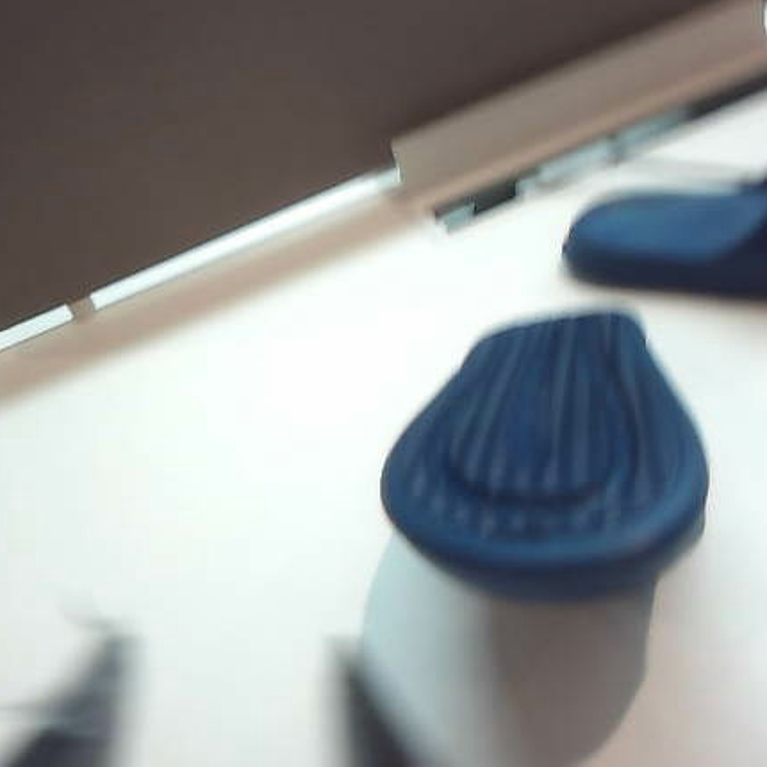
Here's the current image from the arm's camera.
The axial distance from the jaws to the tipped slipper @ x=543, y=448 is 16.6 centimetres.
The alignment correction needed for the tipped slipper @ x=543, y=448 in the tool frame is 9.0 centimetres to the right and 9.1 centimetres down.
